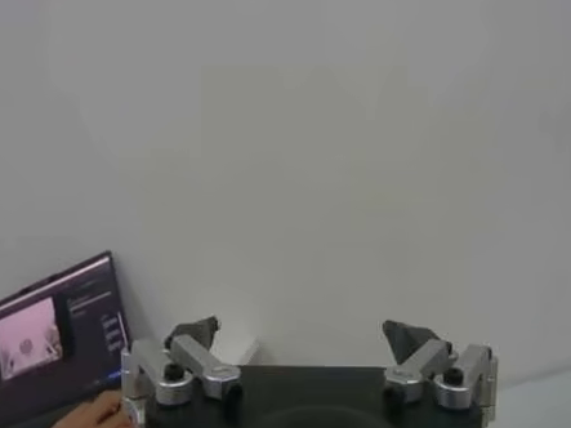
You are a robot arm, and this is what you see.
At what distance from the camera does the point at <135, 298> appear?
about 782 millimeters
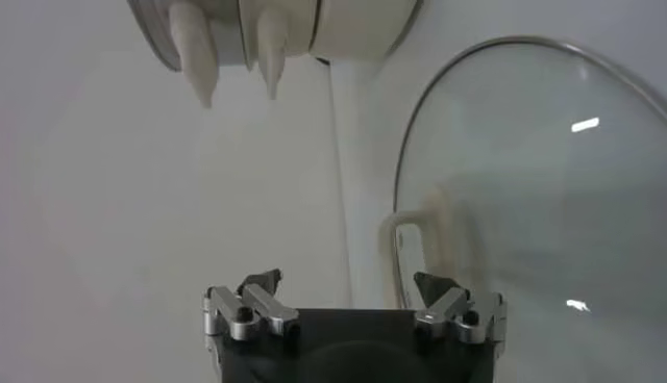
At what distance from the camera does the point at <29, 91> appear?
about 545 millimeters
